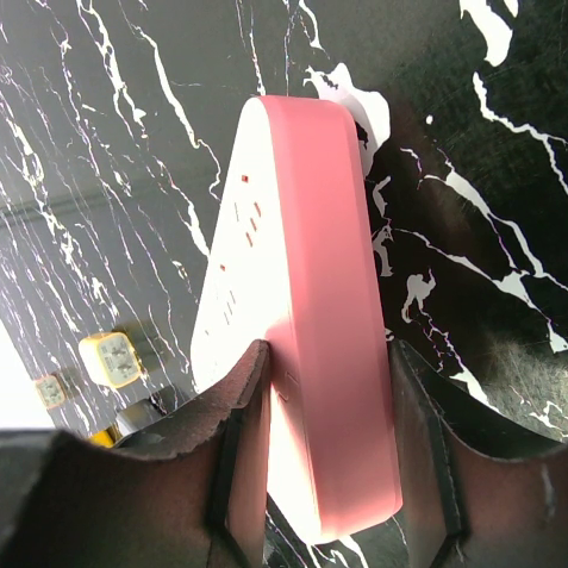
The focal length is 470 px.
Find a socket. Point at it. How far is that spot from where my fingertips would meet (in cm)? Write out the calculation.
Where the fingertips would meet: at (336, 351), depth ≈ 14.9 cm
Socket: at (291, 280), depth ≈ 12.6 cm
Forward = object depth - fingertip depth = 12.6 - 14.9 = -2.3 cm
Right of the fingertips ≈ -1.2 cm
Down from the fingertips ≈ -2.2 cm
Straight-line distance = sqrt(forward^2 + right^2 + down^2) = sqrt((-2.3)^2 + (-1.2)^2 + (-2.2)^2) = 3.4 cm
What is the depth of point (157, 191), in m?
0.26
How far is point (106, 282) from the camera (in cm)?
36.7
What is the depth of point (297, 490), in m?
0.14
